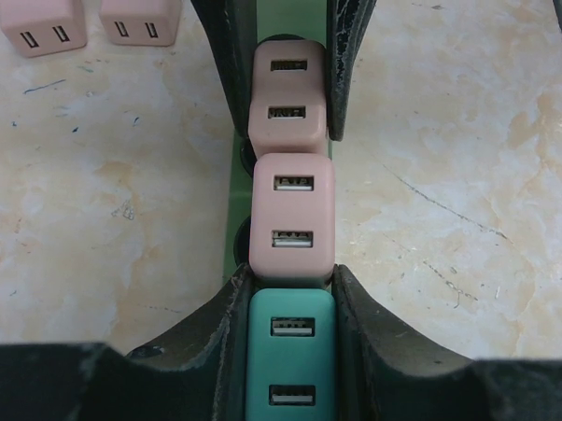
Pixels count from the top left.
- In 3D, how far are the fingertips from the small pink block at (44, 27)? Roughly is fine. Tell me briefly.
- It measures 0.21 m.
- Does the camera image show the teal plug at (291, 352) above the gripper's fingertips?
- No.
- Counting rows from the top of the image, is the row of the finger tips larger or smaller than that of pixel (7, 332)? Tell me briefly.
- The row number is smaller for the finger tips.
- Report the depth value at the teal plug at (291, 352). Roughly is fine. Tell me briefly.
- Depth: 0.11 m.
